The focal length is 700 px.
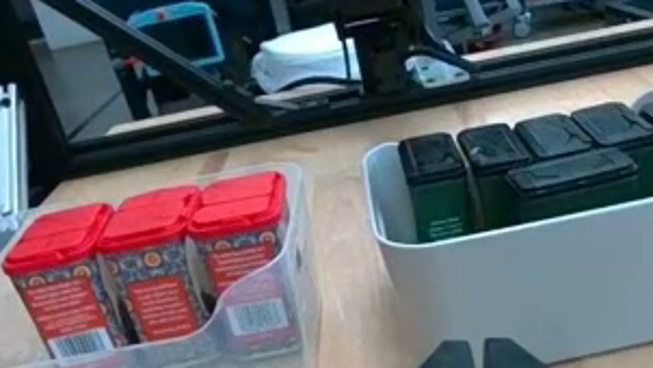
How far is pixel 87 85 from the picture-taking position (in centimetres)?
411.9

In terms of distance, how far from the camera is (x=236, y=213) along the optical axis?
1.149ft

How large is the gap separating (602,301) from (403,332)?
11.8 cm

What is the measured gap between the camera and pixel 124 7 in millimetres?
3048

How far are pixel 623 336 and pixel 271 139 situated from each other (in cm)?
50.3

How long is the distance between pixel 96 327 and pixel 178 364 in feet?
0.173

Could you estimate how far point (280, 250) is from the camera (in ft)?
1.136

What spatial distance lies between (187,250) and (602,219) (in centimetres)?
19.6

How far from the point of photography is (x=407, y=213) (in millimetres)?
389

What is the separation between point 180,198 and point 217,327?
3.40 inches

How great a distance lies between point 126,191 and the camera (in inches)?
27.53

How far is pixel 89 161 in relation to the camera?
0.776 metres

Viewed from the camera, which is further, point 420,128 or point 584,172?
point 420,128

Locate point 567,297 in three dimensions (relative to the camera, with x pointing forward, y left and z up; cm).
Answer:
(29.4, -10.5, -4.9)

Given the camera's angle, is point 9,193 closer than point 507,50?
Yes

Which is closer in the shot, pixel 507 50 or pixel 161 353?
pixel 161 353

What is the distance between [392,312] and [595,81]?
1.385 feet

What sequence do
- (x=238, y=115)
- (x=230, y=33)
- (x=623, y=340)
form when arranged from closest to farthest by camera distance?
(x=623, y=340) < (x=238, y=115) < (x=230, y=33)

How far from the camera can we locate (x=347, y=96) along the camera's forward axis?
767 mm

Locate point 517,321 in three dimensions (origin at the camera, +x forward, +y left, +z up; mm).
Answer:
(304, -86, -62)

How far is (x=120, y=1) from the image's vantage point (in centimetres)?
304.0

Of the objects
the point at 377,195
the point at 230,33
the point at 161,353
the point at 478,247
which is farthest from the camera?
the point at 230,33

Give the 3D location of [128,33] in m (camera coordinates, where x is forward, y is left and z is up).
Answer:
(0.724, 0.189, 0.144)
